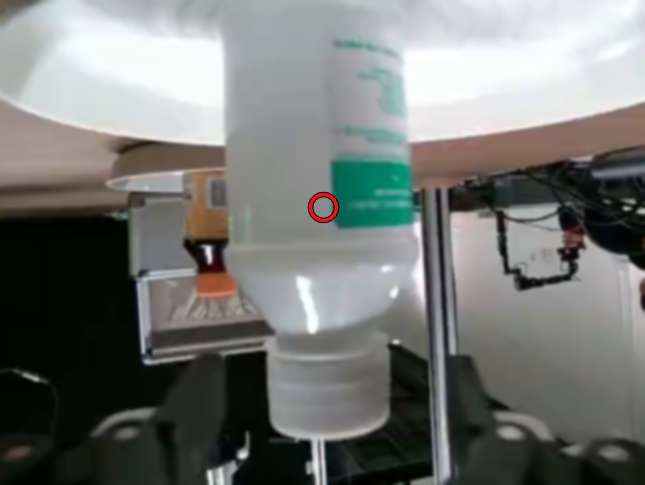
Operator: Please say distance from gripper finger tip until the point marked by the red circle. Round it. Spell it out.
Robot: seven centimetres
